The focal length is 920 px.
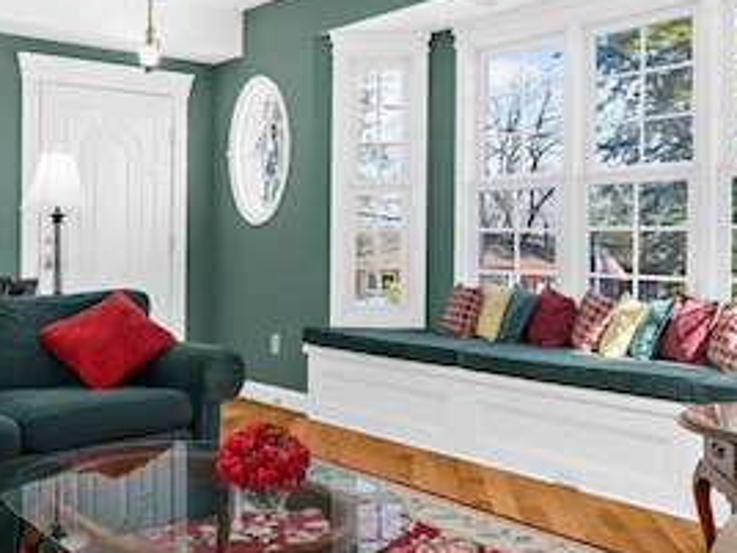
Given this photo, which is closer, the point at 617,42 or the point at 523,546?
the point at 523,546

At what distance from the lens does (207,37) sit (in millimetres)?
6403

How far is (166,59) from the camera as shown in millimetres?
6608

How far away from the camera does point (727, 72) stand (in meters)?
4.34

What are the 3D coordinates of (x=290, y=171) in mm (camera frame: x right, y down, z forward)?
(-532, -701, 6130)

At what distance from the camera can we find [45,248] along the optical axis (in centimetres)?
615

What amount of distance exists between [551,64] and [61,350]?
120 inches

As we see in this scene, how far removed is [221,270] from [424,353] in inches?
97.3

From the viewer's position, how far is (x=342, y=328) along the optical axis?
5575 mm

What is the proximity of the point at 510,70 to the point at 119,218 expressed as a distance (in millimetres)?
2938

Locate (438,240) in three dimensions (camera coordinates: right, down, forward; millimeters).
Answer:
(421, -219, 5634)

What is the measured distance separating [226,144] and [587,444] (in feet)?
12.2

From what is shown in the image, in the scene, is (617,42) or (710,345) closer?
(710,345)

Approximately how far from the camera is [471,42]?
5415 mm

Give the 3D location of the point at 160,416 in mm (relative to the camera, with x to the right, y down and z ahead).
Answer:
(-823, 553, 3588)

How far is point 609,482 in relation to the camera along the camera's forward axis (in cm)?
401

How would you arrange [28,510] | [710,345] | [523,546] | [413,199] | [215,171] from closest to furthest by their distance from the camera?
1. [28,510]
2. [523,546]
3. [710,345]
4. [413,199]
5. [215,171]

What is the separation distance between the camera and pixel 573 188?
4956 mm

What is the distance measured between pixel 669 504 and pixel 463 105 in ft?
8.69

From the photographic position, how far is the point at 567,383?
13.5ft

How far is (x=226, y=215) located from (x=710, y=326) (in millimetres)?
3734

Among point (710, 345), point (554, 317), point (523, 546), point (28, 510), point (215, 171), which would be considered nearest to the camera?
point (28, 510)

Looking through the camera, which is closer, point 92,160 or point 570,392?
point 570,392
